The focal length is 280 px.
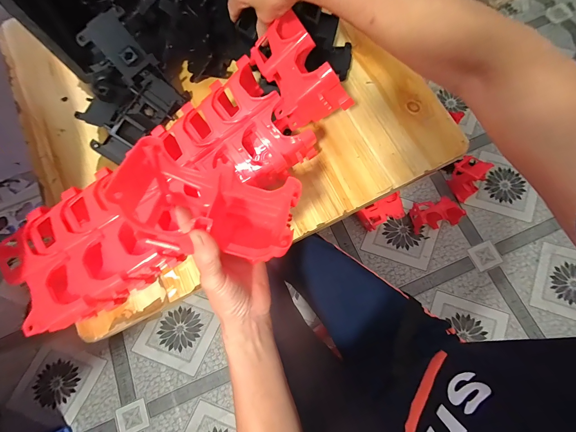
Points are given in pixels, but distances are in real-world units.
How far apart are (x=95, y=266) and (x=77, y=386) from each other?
808mm

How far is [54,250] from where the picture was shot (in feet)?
1.152

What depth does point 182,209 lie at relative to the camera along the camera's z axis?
31.3 cm

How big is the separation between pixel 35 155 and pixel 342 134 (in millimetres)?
511

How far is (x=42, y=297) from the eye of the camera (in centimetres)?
33.9

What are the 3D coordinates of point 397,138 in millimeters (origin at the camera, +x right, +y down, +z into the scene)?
(176, -125, 450)

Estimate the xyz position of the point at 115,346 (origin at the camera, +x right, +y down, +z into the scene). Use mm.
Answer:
(-543, 413, 884)

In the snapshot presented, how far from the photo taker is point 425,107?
1.502 feet

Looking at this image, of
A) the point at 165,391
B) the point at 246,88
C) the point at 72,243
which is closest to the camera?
the point at 72,243

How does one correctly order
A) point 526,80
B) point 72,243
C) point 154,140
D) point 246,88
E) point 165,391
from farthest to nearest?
point 165,391
point 246,88
point 72,243
point 154,140
point 526,80

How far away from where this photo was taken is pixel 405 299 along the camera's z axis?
1.609 ft

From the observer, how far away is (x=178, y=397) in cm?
84.7

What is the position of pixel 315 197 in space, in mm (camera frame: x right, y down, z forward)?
(42, -28, 430)

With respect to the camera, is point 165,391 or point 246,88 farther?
point 165,391

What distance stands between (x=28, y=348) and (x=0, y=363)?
0.227ft

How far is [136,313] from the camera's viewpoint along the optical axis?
397 mm

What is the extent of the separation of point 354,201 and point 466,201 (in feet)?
2.412

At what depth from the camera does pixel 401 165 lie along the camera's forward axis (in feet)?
1.444

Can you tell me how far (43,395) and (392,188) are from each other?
1172mm

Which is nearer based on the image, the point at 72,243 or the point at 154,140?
the point at 154,140

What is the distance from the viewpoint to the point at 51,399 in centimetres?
85.7

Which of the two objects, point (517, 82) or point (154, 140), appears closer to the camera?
point (517, 82)

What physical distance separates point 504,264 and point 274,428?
0.967 metres
